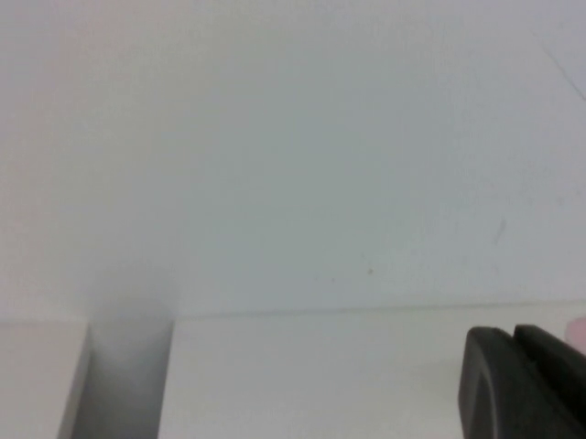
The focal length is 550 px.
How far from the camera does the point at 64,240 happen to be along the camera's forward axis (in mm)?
533

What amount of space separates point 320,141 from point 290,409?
0.823 feet

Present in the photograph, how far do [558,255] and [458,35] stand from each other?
0.288 metres

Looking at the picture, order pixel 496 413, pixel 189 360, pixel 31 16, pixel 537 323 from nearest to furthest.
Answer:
pixel 496 413
pixel 31 16
pixel 189 360
pixel 537 323

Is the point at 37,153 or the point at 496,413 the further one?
the point at 37,153

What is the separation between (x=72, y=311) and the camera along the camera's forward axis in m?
0.568

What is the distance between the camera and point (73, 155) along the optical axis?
50.3 cm

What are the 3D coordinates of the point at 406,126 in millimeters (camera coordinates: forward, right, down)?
(552, 116, -100)

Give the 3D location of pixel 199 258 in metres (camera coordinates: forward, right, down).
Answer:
(0.566, -0.093, 0.032)

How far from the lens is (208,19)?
1.556ft

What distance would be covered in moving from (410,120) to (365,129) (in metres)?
0.047

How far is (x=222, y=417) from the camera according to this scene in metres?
0.447

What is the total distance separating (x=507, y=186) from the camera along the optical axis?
597 millimetres

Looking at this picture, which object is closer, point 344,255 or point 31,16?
point 31,16

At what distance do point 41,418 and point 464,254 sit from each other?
1.467 feet

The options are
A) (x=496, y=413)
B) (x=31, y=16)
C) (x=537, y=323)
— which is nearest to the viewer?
(x=496, y=413)

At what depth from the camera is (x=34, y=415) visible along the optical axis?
0.443 metres

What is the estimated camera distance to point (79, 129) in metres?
0.494

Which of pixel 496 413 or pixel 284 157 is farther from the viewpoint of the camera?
pixel 284 157

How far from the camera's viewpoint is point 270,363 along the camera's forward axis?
520 mm

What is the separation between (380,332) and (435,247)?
0.114 meters

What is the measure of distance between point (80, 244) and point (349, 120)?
287mm

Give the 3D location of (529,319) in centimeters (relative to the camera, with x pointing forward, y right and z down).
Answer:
(61.5, 26.5, 10.3)
